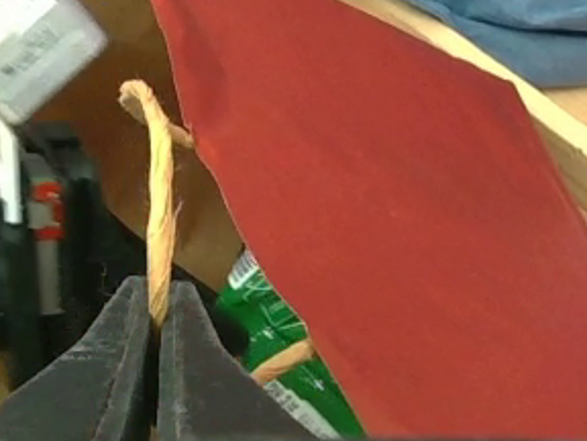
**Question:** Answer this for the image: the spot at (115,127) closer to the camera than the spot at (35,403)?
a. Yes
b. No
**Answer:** b

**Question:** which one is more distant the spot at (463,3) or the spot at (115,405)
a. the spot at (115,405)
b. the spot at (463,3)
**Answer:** b

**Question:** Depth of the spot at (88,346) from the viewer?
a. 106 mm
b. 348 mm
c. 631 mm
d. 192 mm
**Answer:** a

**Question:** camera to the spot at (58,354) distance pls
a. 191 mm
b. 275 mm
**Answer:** b

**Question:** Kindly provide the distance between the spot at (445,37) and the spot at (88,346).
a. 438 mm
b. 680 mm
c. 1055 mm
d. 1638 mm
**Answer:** a

